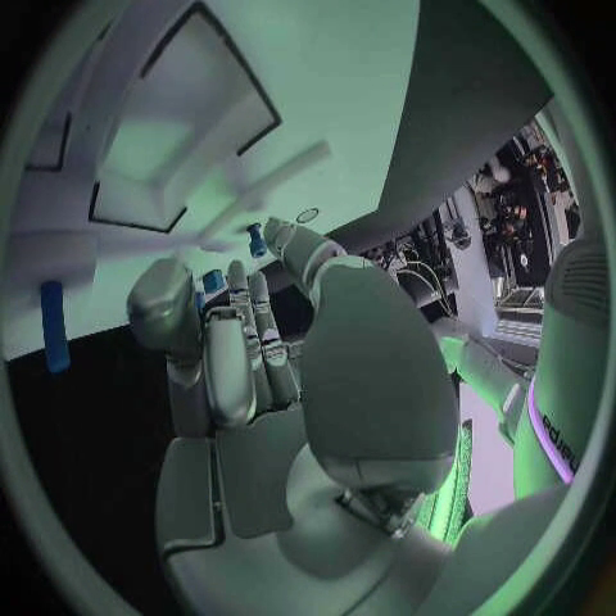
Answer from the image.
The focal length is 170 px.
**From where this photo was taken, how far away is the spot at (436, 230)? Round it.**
Approximately 19 inches.

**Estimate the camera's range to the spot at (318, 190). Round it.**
5 inches, roughly.

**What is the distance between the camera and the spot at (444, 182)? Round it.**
The depth is 7 inches.

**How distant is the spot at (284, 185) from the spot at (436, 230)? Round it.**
Best guess: 25 inches.

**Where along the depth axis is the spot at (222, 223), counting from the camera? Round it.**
4 inches from the camera.

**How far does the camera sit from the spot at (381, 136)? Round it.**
3 inches.

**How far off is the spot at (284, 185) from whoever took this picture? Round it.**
4 inches.

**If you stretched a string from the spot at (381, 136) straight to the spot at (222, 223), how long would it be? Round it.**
That's roughly 5 inches.

